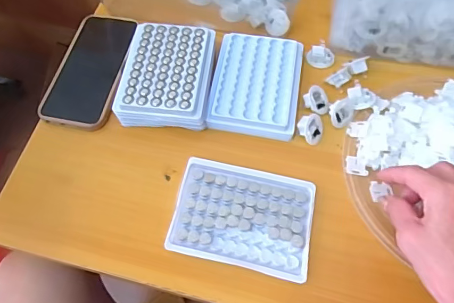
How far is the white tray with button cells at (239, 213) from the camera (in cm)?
40.3
